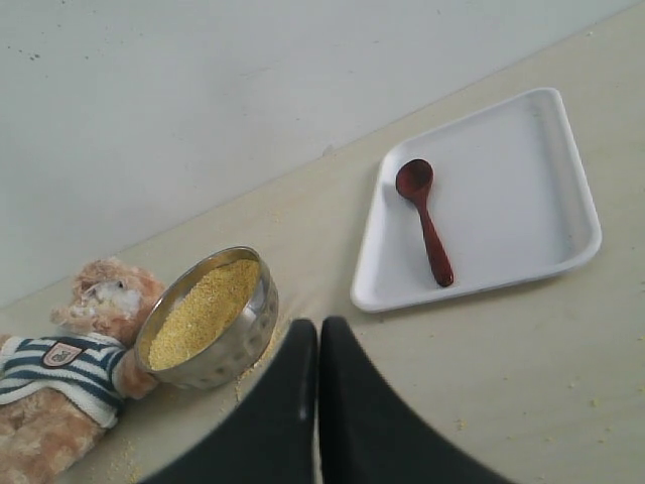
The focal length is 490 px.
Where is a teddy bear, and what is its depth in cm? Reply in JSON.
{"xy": [68, 382], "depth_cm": 44.0}
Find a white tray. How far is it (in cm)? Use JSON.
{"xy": [511, 207], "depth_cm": 41.7}
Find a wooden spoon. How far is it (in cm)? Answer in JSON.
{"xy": [415, 176], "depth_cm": 51.0}
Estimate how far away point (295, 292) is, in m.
0.497
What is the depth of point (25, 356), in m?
0.459
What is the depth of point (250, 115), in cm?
69.3
